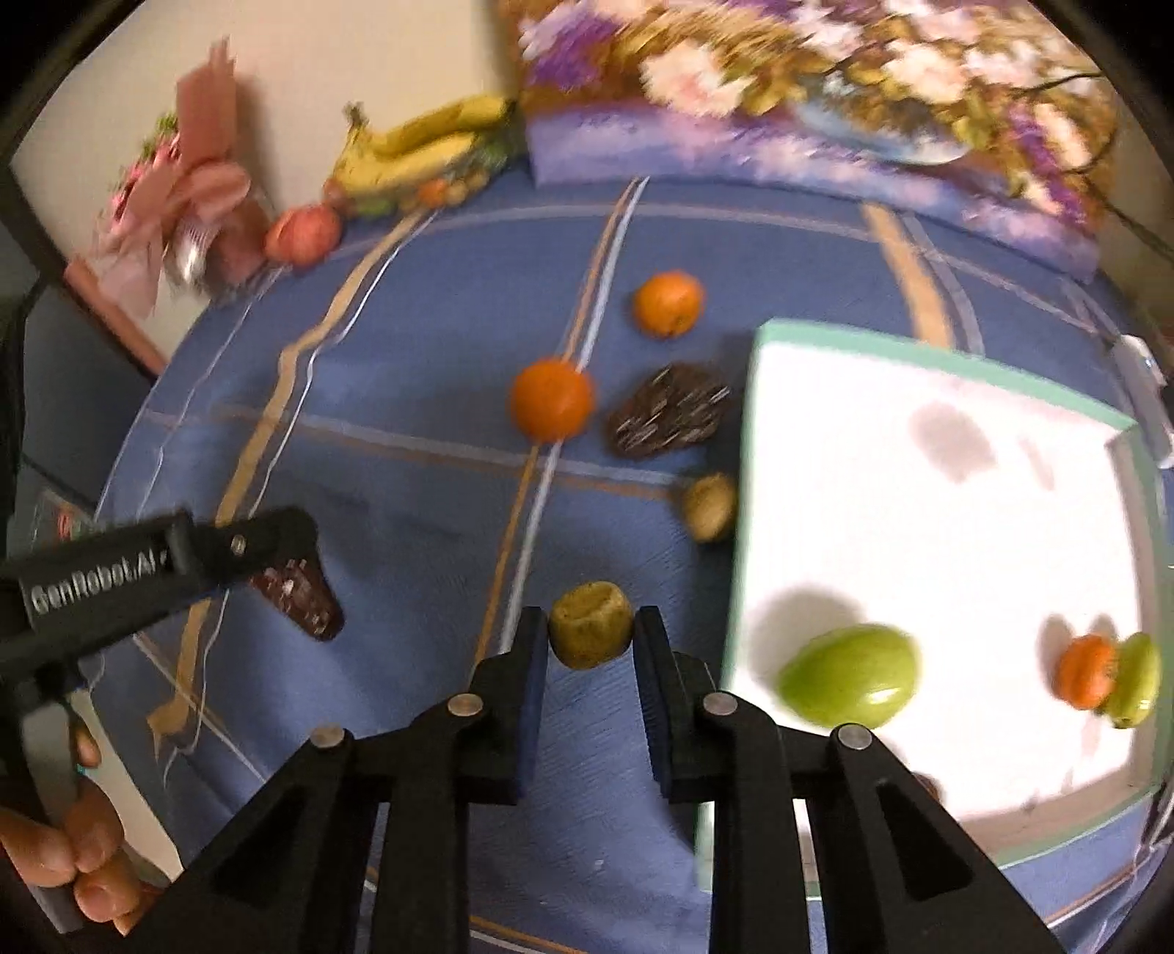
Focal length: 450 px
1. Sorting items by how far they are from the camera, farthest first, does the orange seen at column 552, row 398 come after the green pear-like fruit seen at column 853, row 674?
No
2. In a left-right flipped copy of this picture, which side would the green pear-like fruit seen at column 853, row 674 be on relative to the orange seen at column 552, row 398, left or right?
Left
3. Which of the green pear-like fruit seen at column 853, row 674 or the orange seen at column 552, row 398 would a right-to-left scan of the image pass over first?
The green pear-like fruit
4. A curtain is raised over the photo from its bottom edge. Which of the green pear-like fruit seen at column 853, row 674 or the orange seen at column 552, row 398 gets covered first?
The green pear-like fruit
